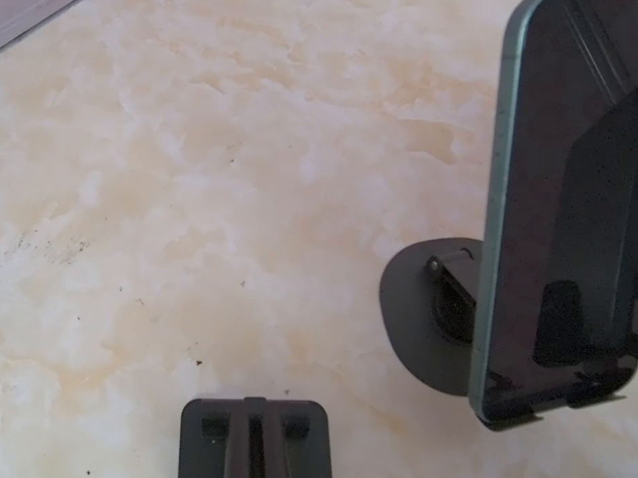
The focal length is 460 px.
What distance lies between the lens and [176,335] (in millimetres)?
230

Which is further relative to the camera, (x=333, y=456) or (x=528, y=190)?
(x=333, y=456)

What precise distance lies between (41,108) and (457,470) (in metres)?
0.318

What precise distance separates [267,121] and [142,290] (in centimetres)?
13.4

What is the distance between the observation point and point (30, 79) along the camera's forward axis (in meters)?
0.301

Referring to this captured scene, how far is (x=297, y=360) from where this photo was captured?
0.772ft

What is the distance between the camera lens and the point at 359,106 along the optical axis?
32.6 centimetres

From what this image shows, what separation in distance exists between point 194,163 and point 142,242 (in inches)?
2.40

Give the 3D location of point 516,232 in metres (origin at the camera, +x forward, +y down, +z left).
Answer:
(0.177, -0.001, -0.064)

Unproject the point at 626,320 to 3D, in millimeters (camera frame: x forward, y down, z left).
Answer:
(209, 31, -114)

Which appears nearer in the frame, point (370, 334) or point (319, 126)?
point (370, 334)

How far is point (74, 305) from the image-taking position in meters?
0.228

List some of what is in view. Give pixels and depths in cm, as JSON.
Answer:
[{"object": "teal-edged phone", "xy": [606, 170], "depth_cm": 18.2}]

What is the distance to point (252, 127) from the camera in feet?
1.005

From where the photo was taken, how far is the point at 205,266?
0.826ft

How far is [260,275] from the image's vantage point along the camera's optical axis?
25.5 centimetres

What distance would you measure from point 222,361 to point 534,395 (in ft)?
0.445

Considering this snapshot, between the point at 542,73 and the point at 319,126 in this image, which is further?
the point at 319,126
